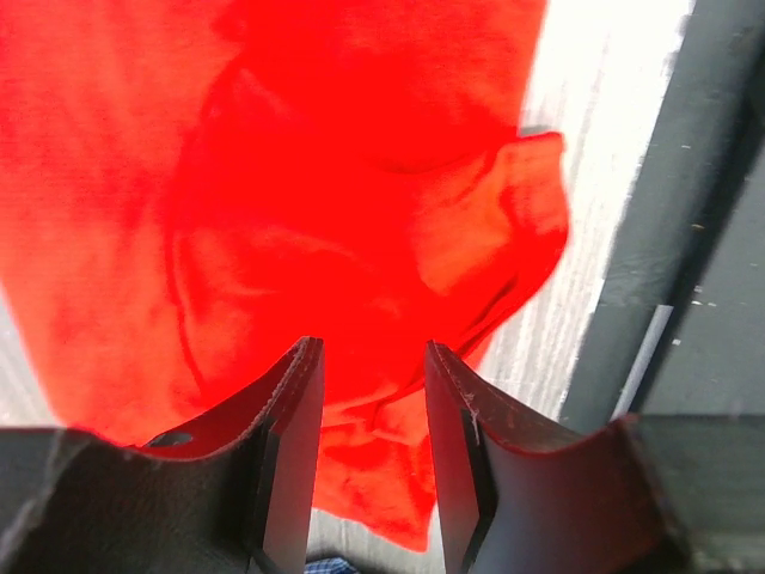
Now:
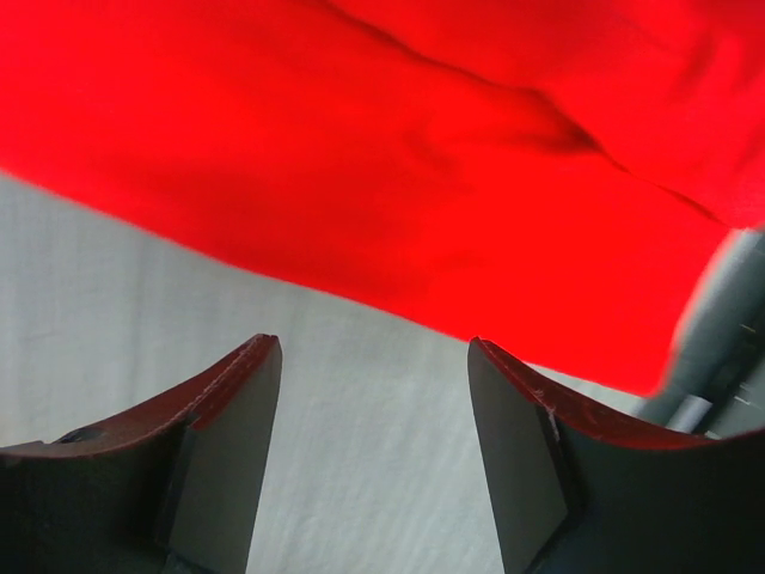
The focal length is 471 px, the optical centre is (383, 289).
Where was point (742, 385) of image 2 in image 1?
[696, 288]
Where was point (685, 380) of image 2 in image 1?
[642, 290]
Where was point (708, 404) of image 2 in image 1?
[671, 310]
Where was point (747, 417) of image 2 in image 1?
[708, 317]
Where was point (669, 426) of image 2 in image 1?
[640, 337]
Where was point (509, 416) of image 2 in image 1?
on the gripper
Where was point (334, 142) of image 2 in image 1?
[210, 161]
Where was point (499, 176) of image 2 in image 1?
[361, 150]
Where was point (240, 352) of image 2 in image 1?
on the gripper
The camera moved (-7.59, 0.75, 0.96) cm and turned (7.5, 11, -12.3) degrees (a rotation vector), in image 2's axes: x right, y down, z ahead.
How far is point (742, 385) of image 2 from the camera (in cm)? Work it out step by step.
In image 1: (696, 288)
Lens distortion: small
Without the rotation = (696, 288) rotated by (-7.5, -11, 12.3) degrees = (571, 399)
Disparity in x = 571 - 742 = -171 px
Pixels from centre = 571 - 383 = 188 px
Depth = (focal length * move right - pixels from centre * move ahead) / disparity = (471 * (-7.59) - 188 * 0.96) / (-171) = (-3574.89 - 180.48) / (-171) = -3755.37 / (-171) = 22.0 cm
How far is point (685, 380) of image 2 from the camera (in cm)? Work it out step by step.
In image 1: (642, 290)
Lens distortion: small
Without the rotation = (642, 290) rotated by (-7.5, -11, 12.3) degrees = (526, 392)
Disparity in x = 526 - 685 = -159 px
Pixels from centre = 526 - 383 = 143 px
Depth = (focal length * move right - pixels from centre * move ahead) / disparity = (471 * (-7.59) - 143 * 0.96) / (-159) = (-3574.89 - 137.28) / (-159) = -3712.17 / (-159) = 23.3 cm
